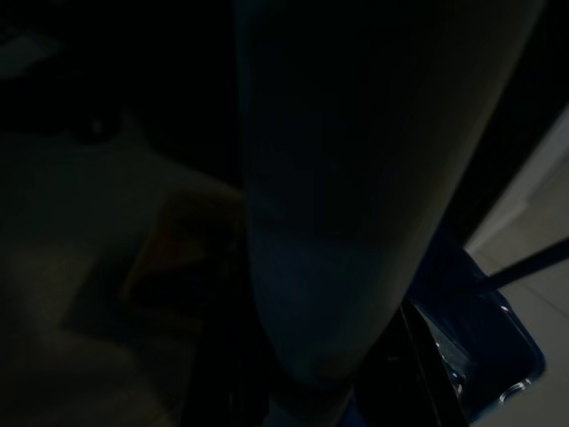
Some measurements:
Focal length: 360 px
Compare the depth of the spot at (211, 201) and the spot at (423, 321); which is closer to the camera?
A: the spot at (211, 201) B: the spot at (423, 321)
B

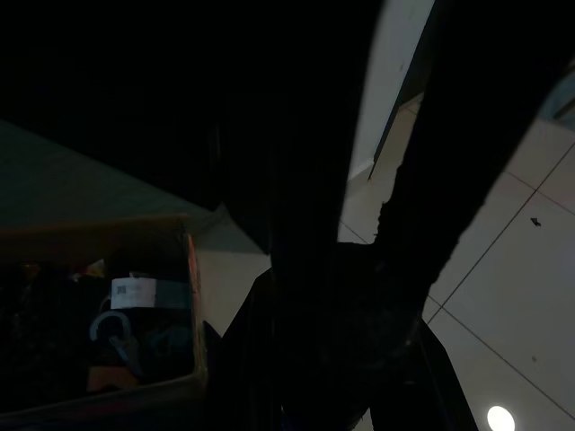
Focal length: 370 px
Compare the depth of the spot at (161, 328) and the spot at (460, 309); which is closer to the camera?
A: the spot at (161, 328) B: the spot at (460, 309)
A

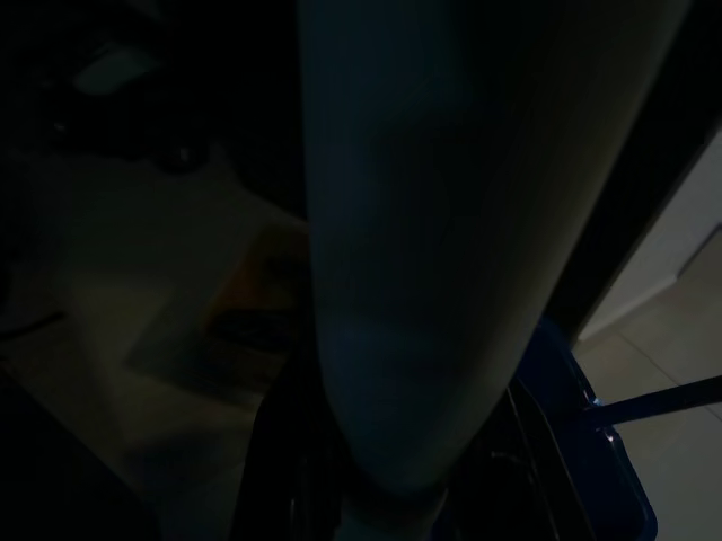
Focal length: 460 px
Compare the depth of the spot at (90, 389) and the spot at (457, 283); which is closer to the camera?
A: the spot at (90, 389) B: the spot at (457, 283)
B

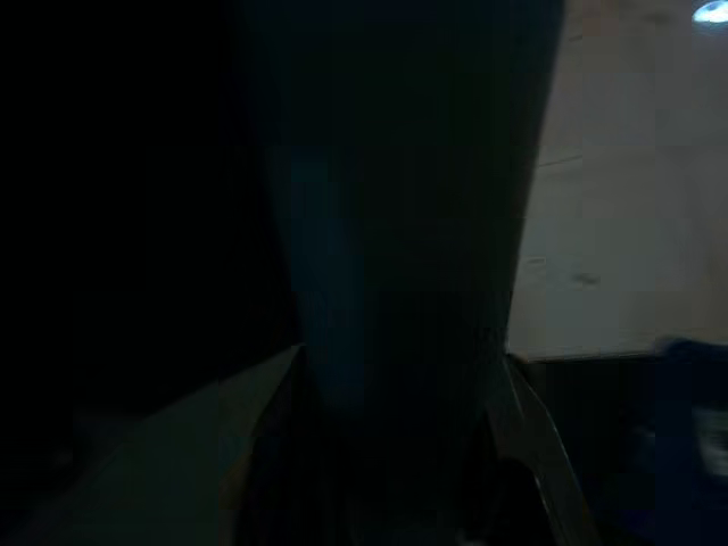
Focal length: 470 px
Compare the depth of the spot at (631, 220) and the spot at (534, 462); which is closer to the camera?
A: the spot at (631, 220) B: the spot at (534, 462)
B

